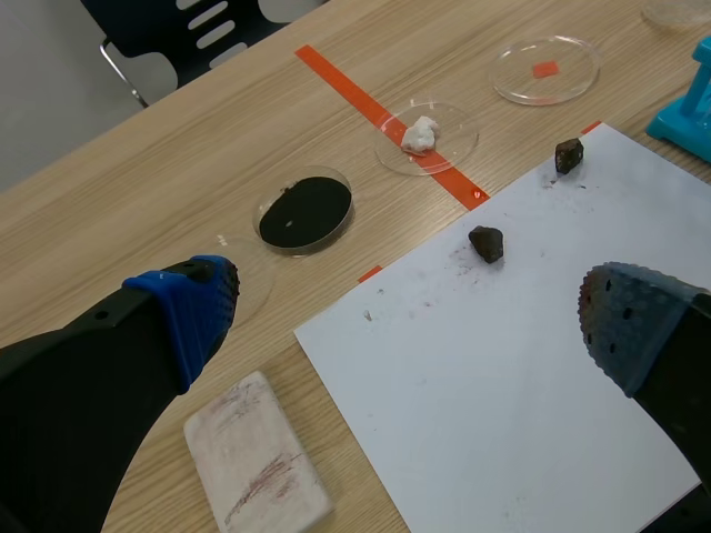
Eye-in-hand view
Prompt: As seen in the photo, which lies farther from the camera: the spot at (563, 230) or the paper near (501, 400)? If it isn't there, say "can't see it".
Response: Farther: the spot at (563, 230)

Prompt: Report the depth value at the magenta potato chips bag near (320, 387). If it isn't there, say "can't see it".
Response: can't see it

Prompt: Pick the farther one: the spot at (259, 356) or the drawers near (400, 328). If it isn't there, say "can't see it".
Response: can't see it

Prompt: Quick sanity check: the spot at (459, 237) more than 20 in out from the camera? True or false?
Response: False

